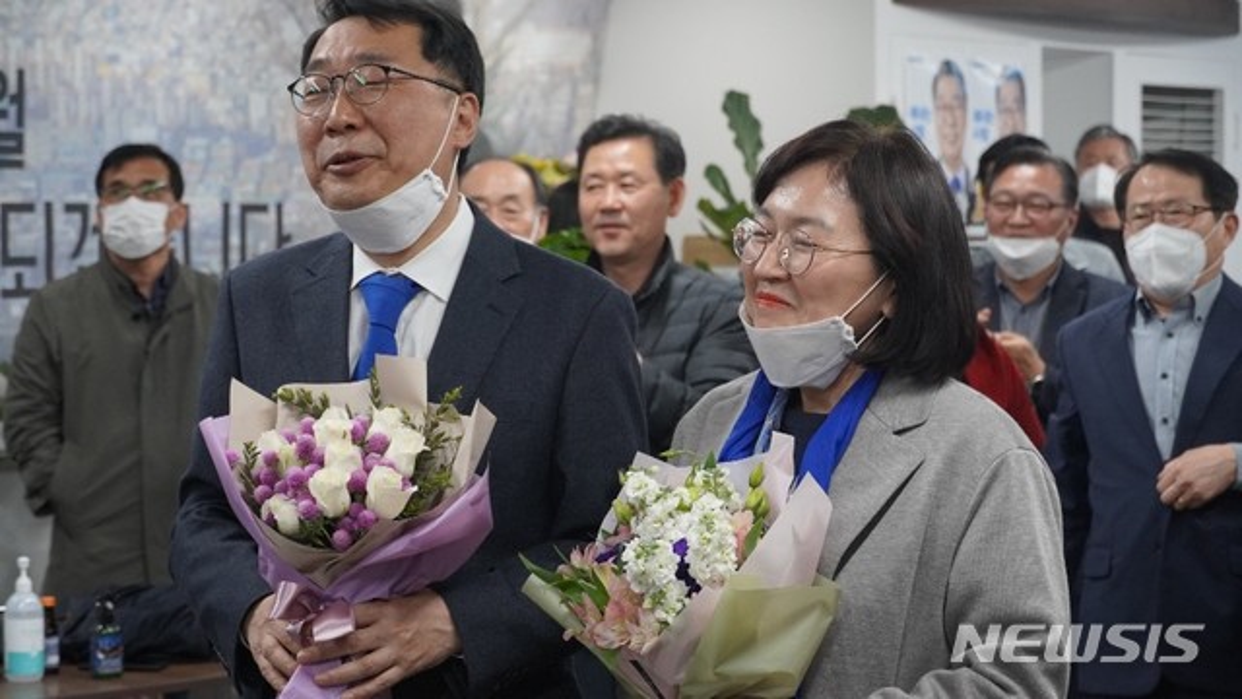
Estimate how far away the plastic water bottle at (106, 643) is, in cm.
400.8
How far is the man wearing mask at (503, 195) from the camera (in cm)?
511.7
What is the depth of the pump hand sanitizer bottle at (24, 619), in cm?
397.5
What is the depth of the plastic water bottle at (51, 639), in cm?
405.5
